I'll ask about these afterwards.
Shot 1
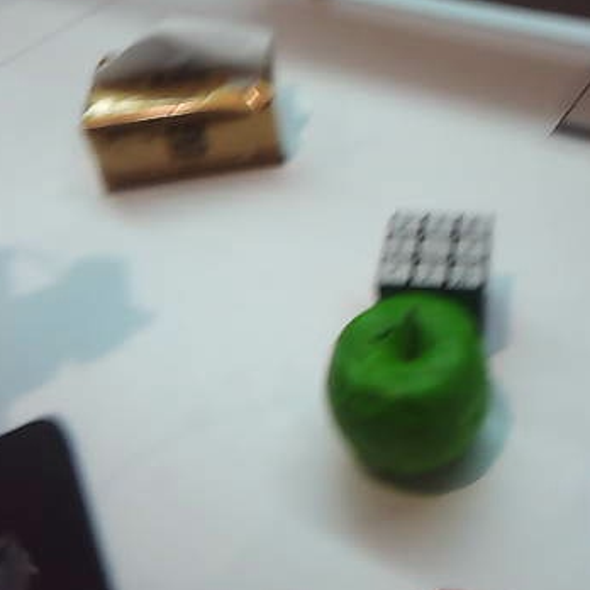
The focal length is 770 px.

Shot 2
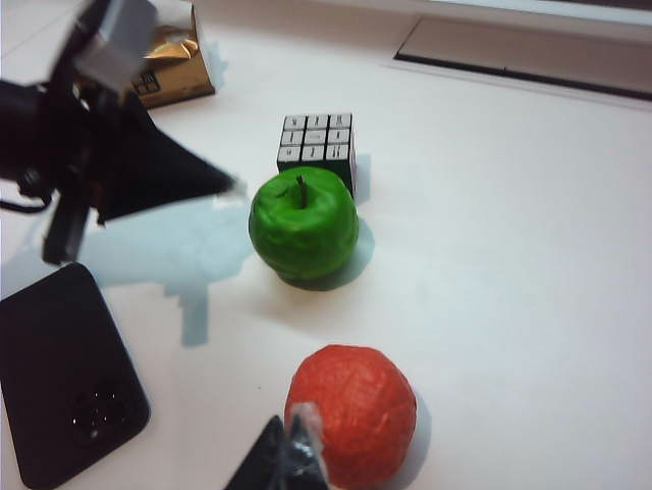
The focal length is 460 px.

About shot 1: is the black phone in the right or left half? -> left
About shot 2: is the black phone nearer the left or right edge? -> left
